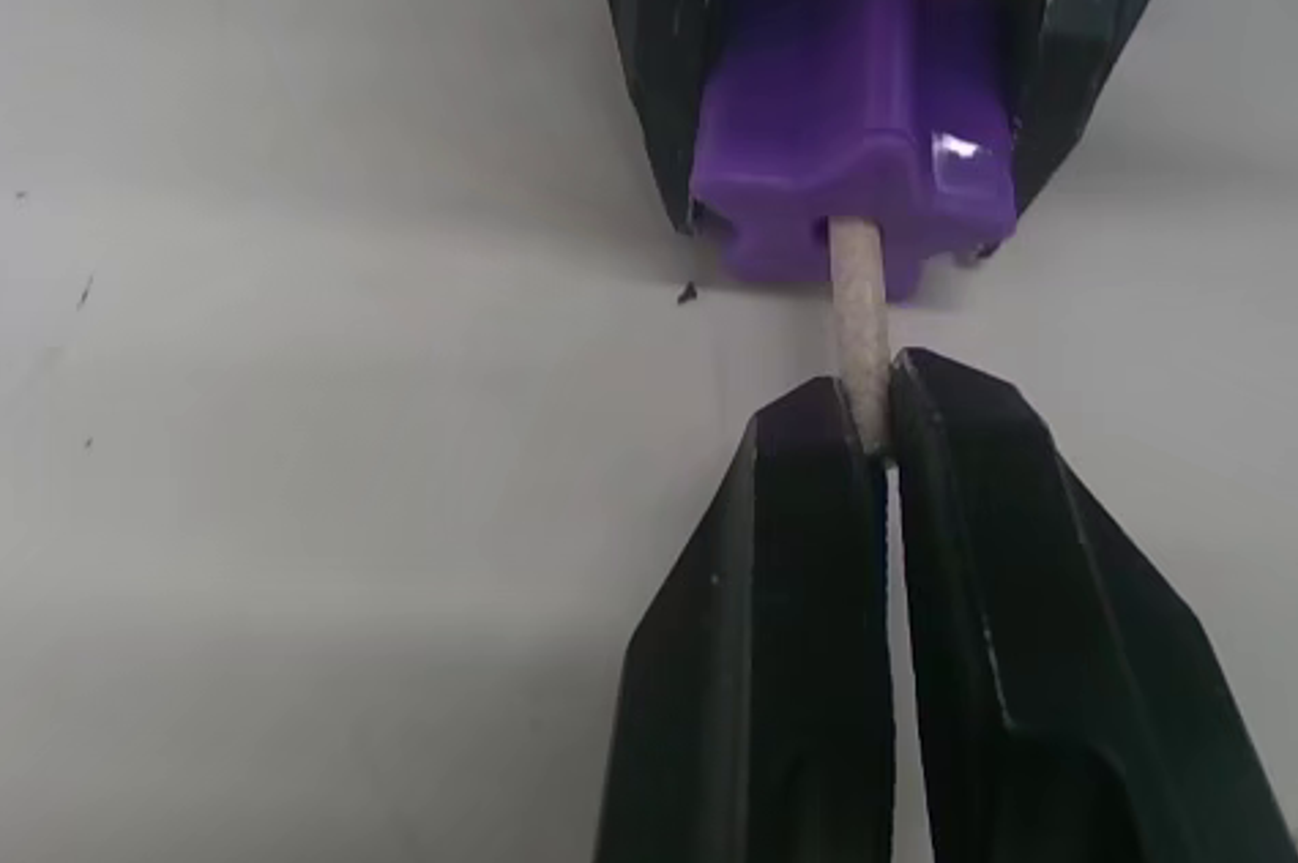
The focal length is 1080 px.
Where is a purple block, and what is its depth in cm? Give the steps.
Pixel: (851, 99)
Endpoints: (700, 119), (997, 97)
Span in the image = sqrt((997 - 700)^2 + (119 - 97)^2) = 298 px
Actual span ≈ 2.9 cm
Distance = focal length * actual span / span in the image = 1080 * 2.9 / 298 = 10.5 cm
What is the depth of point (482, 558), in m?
0.098
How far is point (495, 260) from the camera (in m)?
0.113
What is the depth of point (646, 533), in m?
0.101
